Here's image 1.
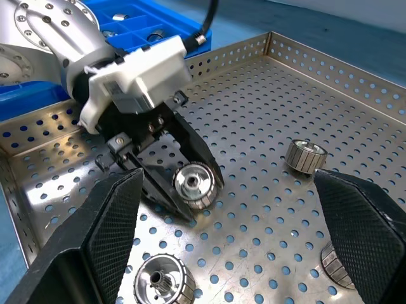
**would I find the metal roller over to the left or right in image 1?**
Right.

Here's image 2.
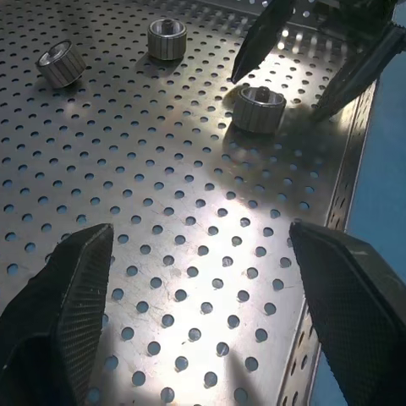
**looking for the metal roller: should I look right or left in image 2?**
Left.

